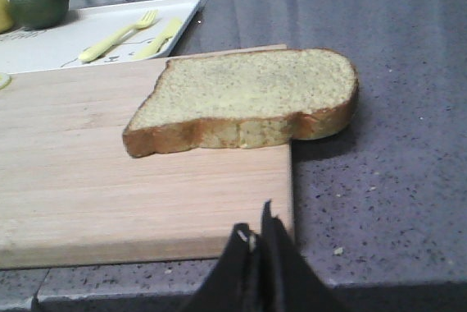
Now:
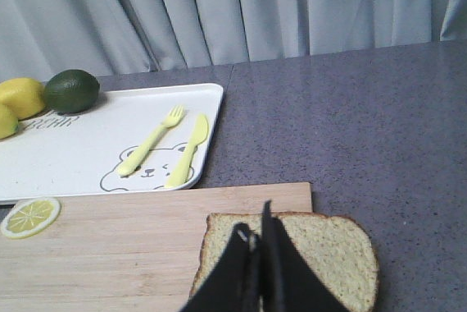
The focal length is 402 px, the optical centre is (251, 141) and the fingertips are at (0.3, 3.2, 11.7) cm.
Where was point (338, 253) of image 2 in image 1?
[311, 71]
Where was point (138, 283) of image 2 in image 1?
[85, 121]
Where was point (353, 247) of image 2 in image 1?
[329, 66]
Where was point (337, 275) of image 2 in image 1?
[308, 83]
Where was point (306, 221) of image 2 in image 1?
[277, 54]
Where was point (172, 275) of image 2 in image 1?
[124, 113]
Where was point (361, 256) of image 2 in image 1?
[338, 71]
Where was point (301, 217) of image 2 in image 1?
[273, 53]
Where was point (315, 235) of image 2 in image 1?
[287, 62]
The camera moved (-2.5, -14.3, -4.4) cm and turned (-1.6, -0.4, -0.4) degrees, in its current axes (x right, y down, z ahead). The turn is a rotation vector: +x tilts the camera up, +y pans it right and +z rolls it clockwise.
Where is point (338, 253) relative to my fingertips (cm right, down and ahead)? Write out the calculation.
In image 1: (311, 71)
Lens distortion: small
With the camera's turn undone = (311, 71) rotated by (1.6, 0.4, 0.4) degrees = (315, 60)
Shift in y = 60 − 253 = -193 px
Pixels from centre = 60 − 141 = -81 px
Depth = (focal length × move down − pixels from centre × move ahead) ÷ shift = (402 × (-14.3) − (-81) × (-4.4)) ÷ (-193) = (-5748.6 − 356.4) ÷ (-193) = -6105 ÷ (-193) = 31.6 cm
Right of the camera = (x − centre x) × depth ÷ focal length = (338 − 251) × 31.6 ÷ 402 = 6.8 cm
Down from the camera = (y − centre y) × depth ÷ focal length = (253 − 141) × 31.6 ÷ 402 = 8.8 cm
Offset = (right, down, depth) − fingertips = (6.8, 8.8, 31.6) − (0.3, 3.2, 11.7) = (6.5, 5.6, 19.9) cm
If I closed now, would that point be between the fingertips? no
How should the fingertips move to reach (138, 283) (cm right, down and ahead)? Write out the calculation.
In image 1: (85, 121)
Lens distortion: small
With the camera's turn undone = (85, 121) rotated by (1.6, 0.4, 0.4) degrees = (88, 109)
Shift in y = 109 − 283 = -174 px
Pixels from centre = 109 − 141 = -32 px
Depth = (focal length × move down − pixels from centre × move ahead) ÷ shift = (402 × (-14.3) − (-32) × (-4.4)) ÷ (-174) = (-5748.6 − 140.8) ÷ (-174) = -5889.4 ÷ (-174) = 33.8 cm
Right of the camera ≈ -9.4 cm
Down from the camera ≈ 11.8 cm
Offset = (right, down, depth) − fingertips = (-9.4, 11.8, 33.8) − (0.3, 3.2, 11.7) = (-9.7, 8.6, 22.1) cm
If I closed now, would that point be between the fingertips? no
